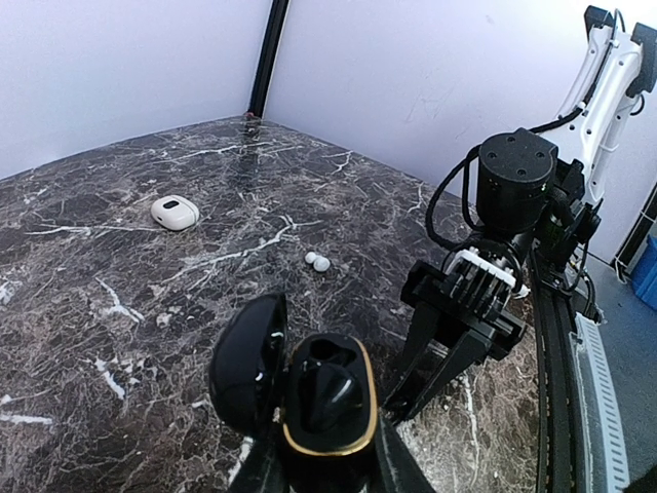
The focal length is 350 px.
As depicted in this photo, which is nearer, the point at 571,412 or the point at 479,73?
the point at 571,412

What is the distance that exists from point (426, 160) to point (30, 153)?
79.4 centimetres

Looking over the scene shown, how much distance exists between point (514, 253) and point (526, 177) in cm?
7.4

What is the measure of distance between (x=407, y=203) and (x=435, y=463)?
0.451m

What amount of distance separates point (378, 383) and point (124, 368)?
193 mm

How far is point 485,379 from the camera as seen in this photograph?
290 mm

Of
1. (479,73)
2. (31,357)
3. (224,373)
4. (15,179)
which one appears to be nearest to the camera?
(224,373)

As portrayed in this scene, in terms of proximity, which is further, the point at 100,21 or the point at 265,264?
the point at 100,21

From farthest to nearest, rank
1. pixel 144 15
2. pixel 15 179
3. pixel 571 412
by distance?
pixel 144 15
pixel 15 179
pixel 571 412

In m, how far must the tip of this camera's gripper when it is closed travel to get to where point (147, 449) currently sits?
0.151

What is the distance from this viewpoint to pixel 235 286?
319 mm

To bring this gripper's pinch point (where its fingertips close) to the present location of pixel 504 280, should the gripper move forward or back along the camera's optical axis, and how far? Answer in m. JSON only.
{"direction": "forward", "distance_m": 0.075}

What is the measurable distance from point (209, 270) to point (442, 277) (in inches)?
8.32

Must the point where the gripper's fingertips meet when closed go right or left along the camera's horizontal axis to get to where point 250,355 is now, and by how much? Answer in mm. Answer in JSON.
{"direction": "left", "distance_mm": 18}

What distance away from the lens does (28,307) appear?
22.1 cm

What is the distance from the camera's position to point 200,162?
1.737 feet

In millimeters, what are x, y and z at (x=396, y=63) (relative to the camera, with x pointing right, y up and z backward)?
(176, 424, -720)

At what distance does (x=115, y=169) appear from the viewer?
1.459ft

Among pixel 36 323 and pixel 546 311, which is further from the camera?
pixel 546 311

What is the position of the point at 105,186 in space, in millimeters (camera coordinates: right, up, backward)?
(-285, 82, -403)

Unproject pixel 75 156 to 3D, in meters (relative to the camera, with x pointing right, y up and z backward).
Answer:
(-0.389, 0.146, -0.454)

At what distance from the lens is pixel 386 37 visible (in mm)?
705

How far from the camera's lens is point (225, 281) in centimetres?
31.9

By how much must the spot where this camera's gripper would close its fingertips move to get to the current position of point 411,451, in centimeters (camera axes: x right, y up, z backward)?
(6.2, -9.0, -12.4)

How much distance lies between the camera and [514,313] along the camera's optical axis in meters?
0.390

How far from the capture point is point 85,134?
486mm
